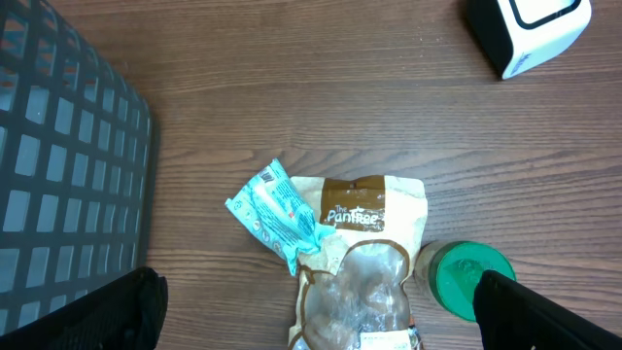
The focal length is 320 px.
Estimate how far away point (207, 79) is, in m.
0.415
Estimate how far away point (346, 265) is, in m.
0.326
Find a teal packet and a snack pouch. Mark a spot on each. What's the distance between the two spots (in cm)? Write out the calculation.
Teal packet: at (268, 207), depth ≈ 33.5 cm
Snack pouch: at (353, 306), depth ≈ 31.3 cm
Gap in the image plane ≈ 13.0 cm
Depth gap = 33.5 − 31.3 = 2.2 cm
Total distance = √(gap in the image plane² + depth gap²) = √(13.0² + 2.2²) = 13.2 cm
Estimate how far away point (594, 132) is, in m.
0.356
